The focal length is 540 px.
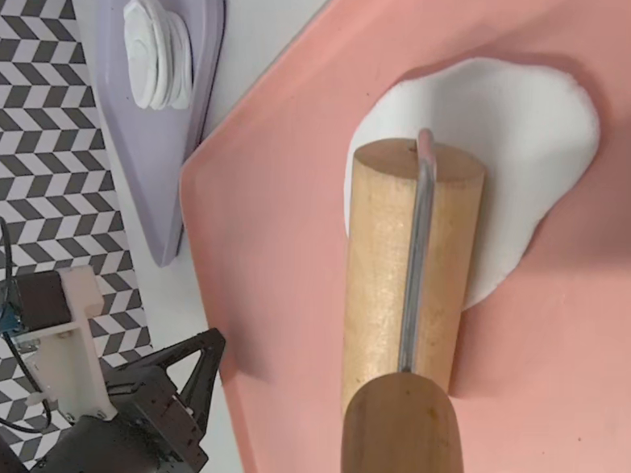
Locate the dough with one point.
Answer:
(521, 140)

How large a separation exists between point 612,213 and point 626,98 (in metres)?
0.029

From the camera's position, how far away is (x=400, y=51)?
21.4 cm

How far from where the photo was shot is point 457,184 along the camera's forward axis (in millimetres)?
152

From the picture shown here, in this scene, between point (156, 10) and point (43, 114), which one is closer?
point (156, 10)

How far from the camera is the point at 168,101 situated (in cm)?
40.4

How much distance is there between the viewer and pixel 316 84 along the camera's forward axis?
0.884 ft

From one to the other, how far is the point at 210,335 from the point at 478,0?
308 millimetres

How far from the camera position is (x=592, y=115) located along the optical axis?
0.480 feet

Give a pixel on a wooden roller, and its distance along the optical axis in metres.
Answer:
[396, 254], 0.158 metres

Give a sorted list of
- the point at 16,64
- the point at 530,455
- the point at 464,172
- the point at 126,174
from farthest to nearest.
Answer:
the point at 16,64 → the point at 126,174 → the point at 530,455 → the point at 464,172

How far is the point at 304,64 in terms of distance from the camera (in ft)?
0.888

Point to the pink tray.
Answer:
[574,430]

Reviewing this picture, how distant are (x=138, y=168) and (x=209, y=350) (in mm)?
210

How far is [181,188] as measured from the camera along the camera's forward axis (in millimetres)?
442

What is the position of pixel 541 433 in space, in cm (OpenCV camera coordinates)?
(8.0, 6.4, 17.5)

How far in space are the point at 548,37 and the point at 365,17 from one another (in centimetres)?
9.0

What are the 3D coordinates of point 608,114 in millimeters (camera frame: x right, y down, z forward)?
(81, -31, 145)

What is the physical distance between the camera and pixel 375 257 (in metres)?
0.164

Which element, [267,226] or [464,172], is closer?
[464,172]
